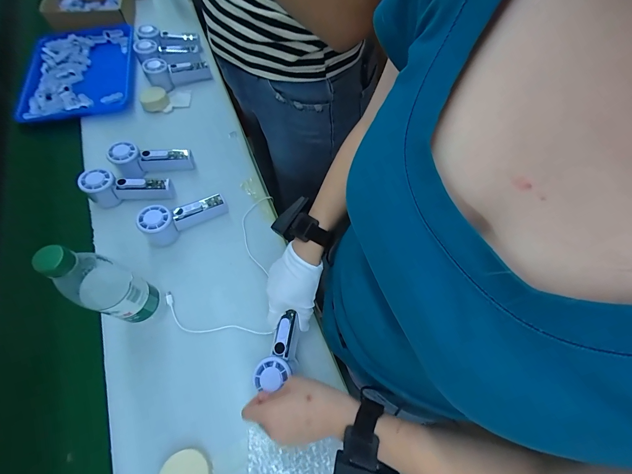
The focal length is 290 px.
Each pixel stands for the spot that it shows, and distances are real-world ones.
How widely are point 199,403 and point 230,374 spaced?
56 mm

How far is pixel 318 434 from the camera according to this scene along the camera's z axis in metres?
0.326

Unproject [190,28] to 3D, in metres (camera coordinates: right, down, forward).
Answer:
(-0.477, -0.790, 1.107)

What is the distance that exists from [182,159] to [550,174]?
632 mm

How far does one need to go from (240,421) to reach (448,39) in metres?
0.499

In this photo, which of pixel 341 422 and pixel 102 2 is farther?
pixel 102 2

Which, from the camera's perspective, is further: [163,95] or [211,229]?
[163,95]

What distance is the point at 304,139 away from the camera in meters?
0.528

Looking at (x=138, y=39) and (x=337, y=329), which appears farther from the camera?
(x=138, y=39)

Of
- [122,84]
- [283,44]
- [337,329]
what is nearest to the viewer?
[337,329]

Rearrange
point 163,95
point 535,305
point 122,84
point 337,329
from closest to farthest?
point 535,305 < point 337,329 < point 163,95 < point 122,84

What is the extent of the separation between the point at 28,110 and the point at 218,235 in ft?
1.935

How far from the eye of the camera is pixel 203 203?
0.552 meters

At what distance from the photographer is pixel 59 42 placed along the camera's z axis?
81.1 centimetres

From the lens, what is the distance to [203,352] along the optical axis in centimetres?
46.3

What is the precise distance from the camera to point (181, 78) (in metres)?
0.745

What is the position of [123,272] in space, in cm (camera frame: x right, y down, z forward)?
(-26.5, 4.9, 40.1)

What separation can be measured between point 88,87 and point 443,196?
0.943 m

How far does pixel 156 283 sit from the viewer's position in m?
0.518

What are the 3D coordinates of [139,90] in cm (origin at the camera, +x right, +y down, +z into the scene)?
(-43.0, -35.7, 71.3)

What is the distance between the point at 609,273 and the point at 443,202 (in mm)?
69

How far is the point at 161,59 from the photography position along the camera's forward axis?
0.730 m

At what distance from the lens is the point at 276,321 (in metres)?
0.426
